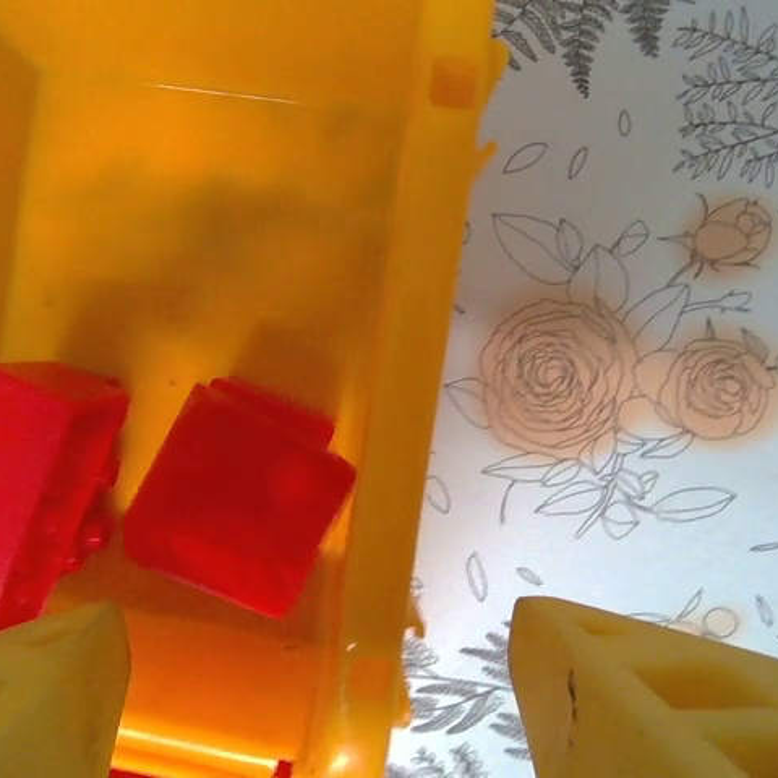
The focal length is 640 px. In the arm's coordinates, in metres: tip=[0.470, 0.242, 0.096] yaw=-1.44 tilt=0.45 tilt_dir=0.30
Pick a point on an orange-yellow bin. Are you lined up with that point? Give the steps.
Orange-yellow bin: pixel (167, 195)
Going straight down, the gripper lands at: (319, 628)
Gap right in the picture: about -0.044 m
Gap up in the picture: about 0.088 m
Picture right, in the arm's axes = (cos(yaw), sin(yaw)) = (cos(-1.44), sin(-1.44)) = (0.130, -0.991)
Picture up, in the arm's axes = (-sin(yaw), cos(yaw)) = (0.991, 0.130)
Move = gap right * picture right + gap up * picture up = -0.044 * (0.130, -0.991) + 0.088 * (0.991, 0.130) = (0.081, 0.055) m
Target = tip + move = (0.470, 0.242) + (0.081, 0.055) = (0.551, 0.297) m
Length of the move = sqrt(0.081^2 + 0.055^2) = 0.098 m
Lined up (within 0.02 m)? 0.098 >= 0.02, so no
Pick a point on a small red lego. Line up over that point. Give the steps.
Small red lego: pixel (20, 477)
Going straight down, the gripper lands at: (319, 628)
Gap right in the picture: about -0.053 m
Gap up in the picture: about 0.021 m
Picture right, in the arm's axes = (cos(yaw), sin(yaw)) = (cos(-1.44), sin(-1.44)) = (0.130, -0.991)
Picture up, in the arm's axes = (-sin(yaw), cos(yaw)) = (0.991, 0.130)
Move = gap right * picture right + gap up * picture up = -0.053 * (0.130, -0.991) + 0.021 * (0.991, 0.130) = (0.014, 0.055) m
Target = tip + move = (0.470, 0.242) + (0.014, 0.055) = (0.484, 0.297) m
Length of the move = sqrt(0.014^2 + 0.055^2) = 0.057 m
Lined up already (within 0.02 m)? 0.057 >= 0.02, so no
